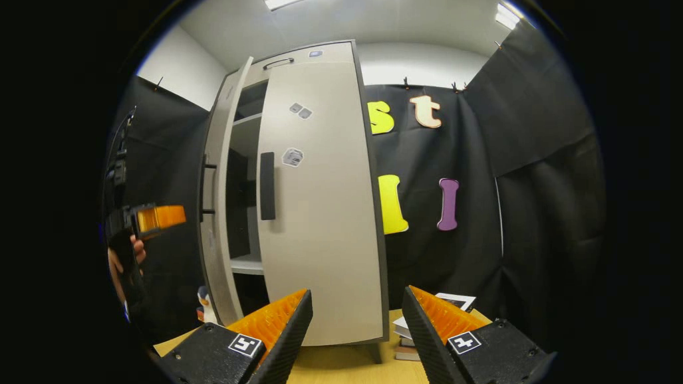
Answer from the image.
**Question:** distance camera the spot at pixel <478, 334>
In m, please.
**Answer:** Approx. 0.051 m.

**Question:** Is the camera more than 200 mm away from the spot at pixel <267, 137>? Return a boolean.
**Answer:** True

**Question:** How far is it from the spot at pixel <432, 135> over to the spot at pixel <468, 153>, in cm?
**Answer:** Approx. 23.6 cm.

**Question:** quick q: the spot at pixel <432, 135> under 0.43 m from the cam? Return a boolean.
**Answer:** False

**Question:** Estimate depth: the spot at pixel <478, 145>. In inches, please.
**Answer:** Approx. 35.4 in.

